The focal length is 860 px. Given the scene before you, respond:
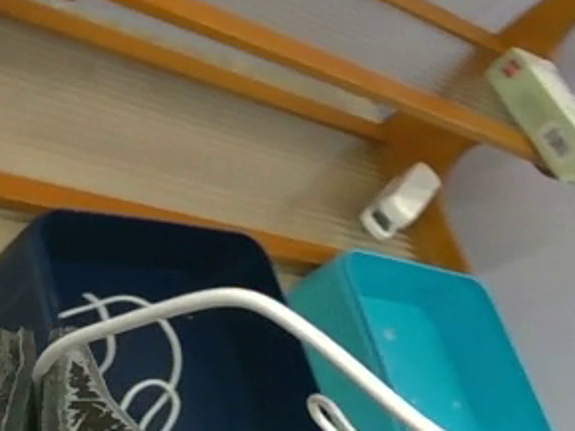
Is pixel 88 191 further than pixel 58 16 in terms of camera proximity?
No

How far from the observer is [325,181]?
2.618ft

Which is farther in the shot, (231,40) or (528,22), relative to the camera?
(528,22)

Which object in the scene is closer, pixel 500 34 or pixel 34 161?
pixel 34 161

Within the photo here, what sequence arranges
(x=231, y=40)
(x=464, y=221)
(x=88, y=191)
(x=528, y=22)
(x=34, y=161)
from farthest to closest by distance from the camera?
(x=464, y=221)
(x=528, y=22)
(x=88, y=191)
(x=34, y=161)
(x=231, y=40)

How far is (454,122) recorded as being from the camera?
2.125ft

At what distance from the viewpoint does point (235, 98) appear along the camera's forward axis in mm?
766

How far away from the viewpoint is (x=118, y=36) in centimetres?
65.2

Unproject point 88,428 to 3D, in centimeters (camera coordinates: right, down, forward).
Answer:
(-2.2, 2.4, 9.3)

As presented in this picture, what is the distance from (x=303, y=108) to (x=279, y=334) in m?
0.30

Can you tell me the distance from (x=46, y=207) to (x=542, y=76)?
41.6 cm

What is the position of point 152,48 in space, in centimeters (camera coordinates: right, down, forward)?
(-10.8, -13.3, 67.5)

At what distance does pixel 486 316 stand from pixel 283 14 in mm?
299

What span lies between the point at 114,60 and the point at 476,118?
0.27 metres

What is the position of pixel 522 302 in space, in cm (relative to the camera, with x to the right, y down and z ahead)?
(21.4, 8.3, 88.2)

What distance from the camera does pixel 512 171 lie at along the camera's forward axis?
90.8 cm

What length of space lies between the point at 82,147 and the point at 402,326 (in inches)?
12.71

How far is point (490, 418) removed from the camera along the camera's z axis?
742mm

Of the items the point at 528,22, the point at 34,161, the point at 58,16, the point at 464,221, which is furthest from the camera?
the point at 464,221

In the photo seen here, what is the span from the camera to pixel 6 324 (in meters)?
0.44

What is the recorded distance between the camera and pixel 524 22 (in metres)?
0.80

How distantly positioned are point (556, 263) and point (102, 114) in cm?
46.8

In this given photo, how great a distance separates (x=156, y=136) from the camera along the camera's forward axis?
65.8 centimetres
